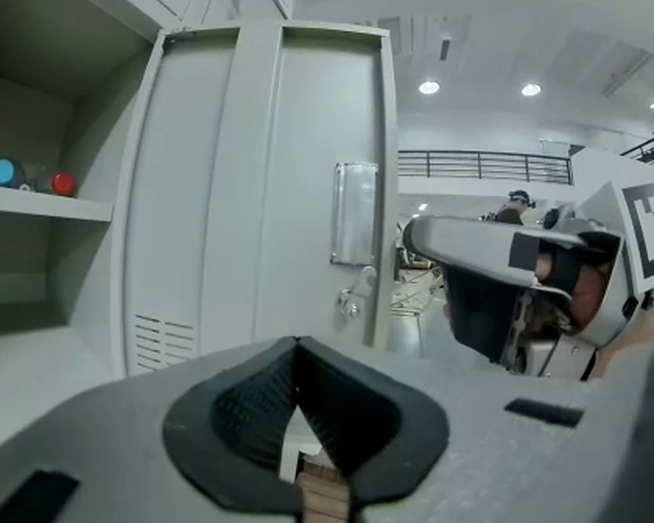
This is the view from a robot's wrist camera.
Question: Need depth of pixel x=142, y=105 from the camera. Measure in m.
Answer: about 0.155 metres

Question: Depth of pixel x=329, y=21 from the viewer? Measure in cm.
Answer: about 111.3 centimetres

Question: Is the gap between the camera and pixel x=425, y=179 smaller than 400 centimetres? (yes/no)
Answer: no

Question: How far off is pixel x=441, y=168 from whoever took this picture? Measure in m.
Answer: about 5.888 metres

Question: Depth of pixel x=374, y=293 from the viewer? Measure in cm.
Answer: about 21.6 centimetres

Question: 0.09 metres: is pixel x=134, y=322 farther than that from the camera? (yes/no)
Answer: yes

